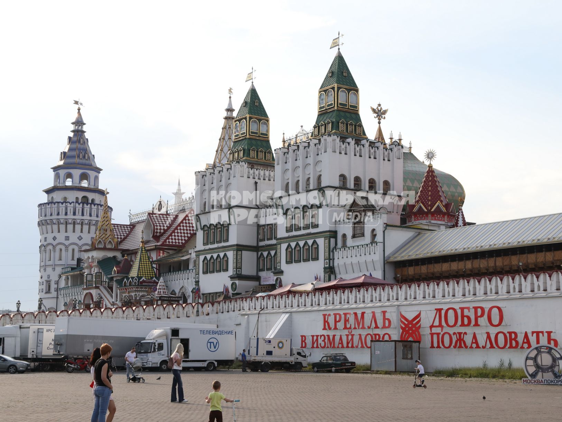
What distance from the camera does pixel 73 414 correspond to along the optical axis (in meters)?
20.0

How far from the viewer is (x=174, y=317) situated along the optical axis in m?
59.1

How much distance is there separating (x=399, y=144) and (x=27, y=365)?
3494 centimetres

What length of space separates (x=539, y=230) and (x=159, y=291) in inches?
1532

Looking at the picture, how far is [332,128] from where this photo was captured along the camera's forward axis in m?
63.8

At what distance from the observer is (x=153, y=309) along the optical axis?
2359 inches

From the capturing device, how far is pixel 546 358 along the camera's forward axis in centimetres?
3370

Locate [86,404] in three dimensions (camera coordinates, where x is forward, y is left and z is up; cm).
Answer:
(2282, 531, -528)

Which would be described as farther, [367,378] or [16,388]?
[367,378]

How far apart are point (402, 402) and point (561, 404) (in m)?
4.35

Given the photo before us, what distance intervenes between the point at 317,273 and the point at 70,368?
70.5ft

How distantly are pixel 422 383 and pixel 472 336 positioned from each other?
9438 mm

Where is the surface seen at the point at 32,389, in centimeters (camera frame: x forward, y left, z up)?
(2946, 877, -628)

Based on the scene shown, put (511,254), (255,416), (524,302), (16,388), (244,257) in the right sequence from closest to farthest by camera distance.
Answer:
(255,416) < (16,388) < (524,302) < (511,254) < (244,257)

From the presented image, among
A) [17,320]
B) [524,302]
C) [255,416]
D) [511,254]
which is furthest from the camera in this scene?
[17,320]

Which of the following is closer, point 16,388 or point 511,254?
point 16,388

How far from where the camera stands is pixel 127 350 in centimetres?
4814

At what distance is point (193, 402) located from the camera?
24133mm

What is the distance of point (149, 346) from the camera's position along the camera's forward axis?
44.6 metres

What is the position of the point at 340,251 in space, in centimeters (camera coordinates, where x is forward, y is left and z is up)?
(5860, -420, -281)

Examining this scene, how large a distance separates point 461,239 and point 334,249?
10965mm

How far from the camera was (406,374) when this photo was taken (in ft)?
134

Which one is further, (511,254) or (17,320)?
(17,320)
